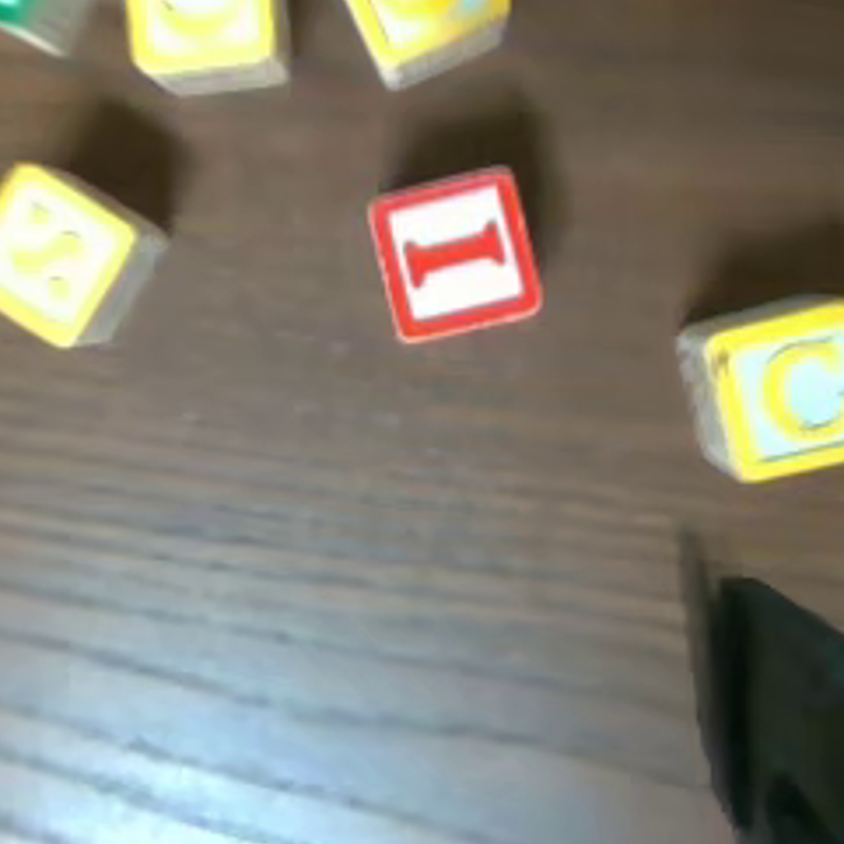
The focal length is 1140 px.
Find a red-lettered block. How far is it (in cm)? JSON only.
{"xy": [460, 274], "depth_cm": 22.6}
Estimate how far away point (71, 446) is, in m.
0.272
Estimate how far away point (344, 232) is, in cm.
26.2
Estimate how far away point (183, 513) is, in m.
0.268
